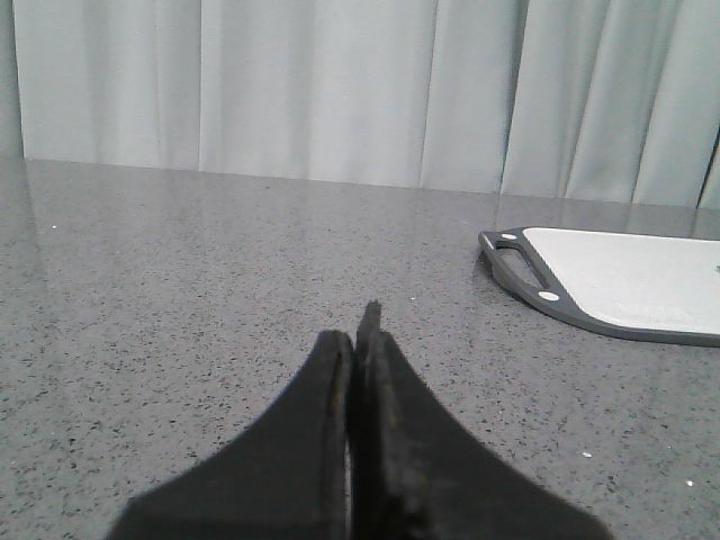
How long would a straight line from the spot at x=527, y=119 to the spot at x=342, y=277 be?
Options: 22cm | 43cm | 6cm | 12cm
43cm
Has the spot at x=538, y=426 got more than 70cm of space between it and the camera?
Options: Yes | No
No
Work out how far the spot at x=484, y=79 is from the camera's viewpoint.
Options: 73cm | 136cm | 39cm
73cm
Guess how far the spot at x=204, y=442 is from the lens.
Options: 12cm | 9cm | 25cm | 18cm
25cm
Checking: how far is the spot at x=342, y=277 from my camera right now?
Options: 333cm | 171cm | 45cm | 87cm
45cm
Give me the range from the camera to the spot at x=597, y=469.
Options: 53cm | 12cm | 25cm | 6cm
25cm
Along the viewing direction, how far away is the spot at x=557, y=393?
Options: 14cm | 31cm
31cm
